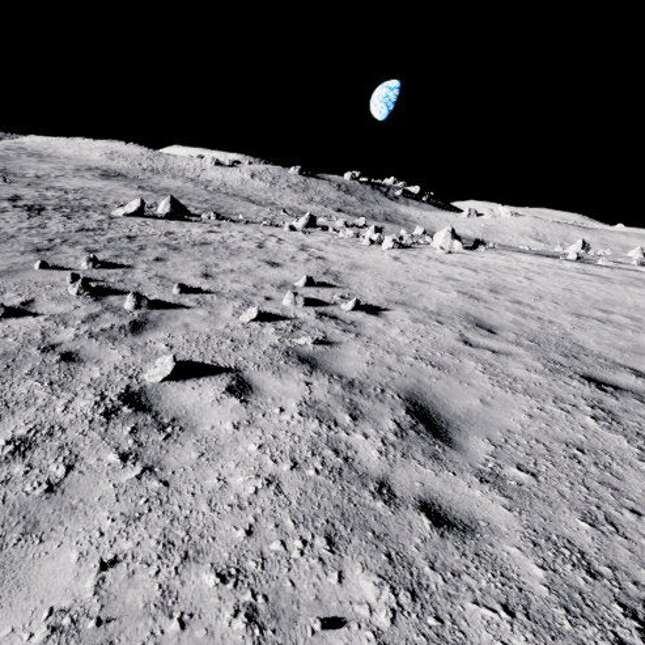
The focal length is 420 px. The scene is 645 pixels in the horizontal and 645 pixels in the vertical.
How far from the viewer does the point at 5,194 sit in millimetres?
24472

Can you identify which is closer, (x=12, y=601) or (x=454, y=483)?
(x=12, y=601)

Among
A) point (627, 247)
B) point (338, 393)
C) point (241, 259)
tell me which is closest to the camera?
point (338, 393)

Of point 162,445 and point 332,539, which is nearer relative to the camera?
point 332,539

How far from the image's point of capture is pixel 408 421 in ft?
13.8

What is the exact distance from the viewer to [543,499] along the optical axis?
3371 mm

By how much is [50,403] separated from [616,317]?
34.9ft

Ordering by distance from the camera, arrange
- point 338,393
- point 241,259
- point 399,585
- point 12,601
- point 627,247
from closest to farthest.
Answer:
1. point 12,601
2. point 399,585
3. point 338,393
4. point 241,259
5. point 627,247

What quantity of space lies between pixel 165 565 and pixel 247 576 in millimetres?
457

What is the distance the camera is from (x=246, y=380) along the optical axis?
464 centimetres

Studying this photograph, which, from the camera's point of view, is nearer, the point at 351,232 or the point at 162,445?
the point at 162,445

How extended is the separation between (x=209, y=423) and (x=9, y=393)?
1904 mm

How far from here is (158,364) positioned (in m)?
4.48

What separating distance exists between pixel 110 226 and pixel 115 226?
0.88 feet

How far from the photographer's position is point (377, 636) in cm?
215

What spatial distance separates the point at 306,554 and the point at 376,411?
194 centimetres

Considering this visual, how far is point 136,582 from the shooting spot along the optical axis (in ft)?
7.23

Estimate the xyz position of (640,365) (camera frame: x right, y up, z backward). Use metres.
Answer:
(4.89, -0.65, -6.77)

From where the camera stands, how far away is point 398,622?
224 centimetres

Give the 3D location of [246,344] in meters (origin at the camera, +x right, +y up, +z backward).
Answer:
(-1.04, -0.29, -5.67)

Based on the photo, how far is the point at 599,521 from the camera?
10.6 ft

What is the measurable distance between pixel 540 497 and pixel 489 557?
91 centimetres

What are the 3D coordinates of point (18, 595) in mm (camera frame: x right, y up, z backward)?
(-1495, -1340, -2044)
